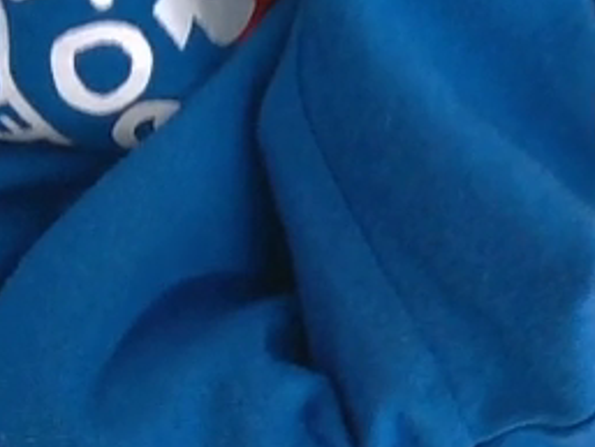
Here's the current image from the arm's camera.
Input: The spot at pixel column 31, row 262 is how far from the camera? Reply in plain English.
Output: Depth: 127 mm.
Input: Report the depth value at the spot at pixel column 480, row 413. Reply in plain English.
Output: Close to 126 mm.
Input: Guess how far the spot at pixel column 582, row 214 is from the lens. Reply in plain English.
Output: Looks like 118 mm.
